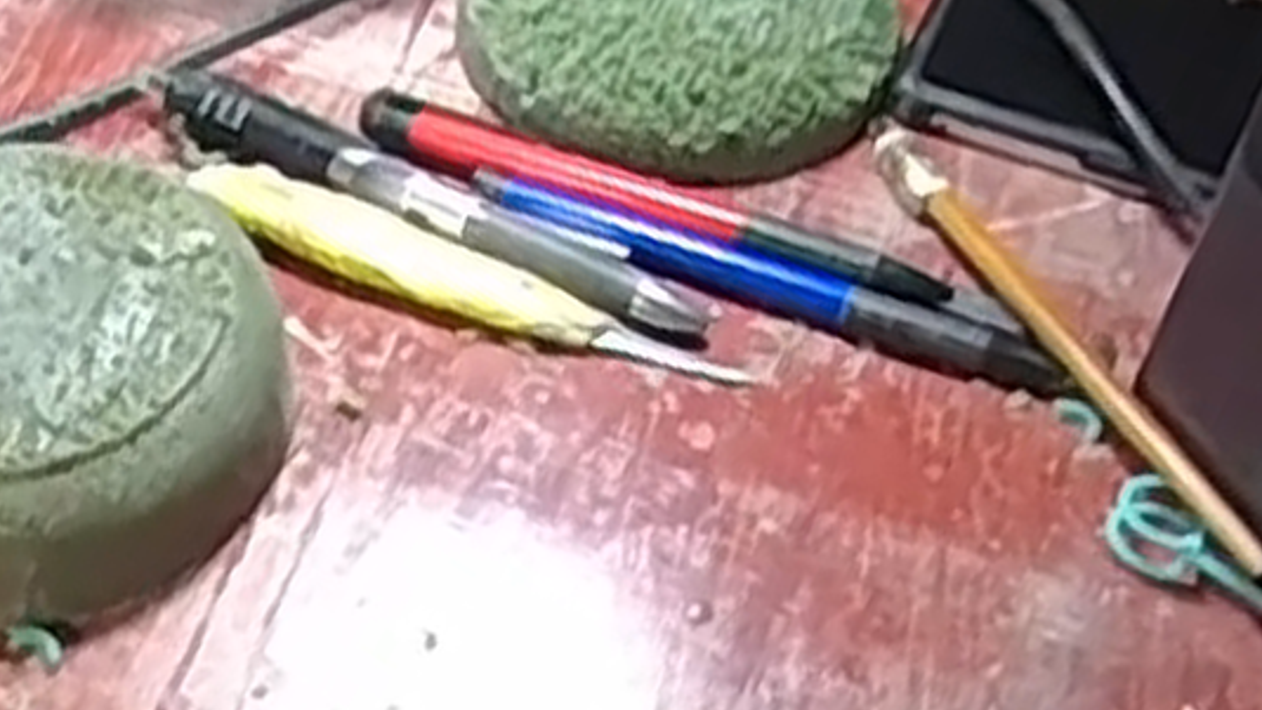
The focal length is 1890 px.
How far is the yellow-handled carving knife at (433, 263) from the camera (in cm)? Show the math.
Opposite edges: (195, 167), (749, 388)
Real span parallel to the image plane ≈ 13.2 cm
Span in the image = √((749 - 195)² + (388 - 167)²) = 596 px
Distance = focal length · real span / span in the image = 1890 · 13.2 / 596 = 41.9 cm
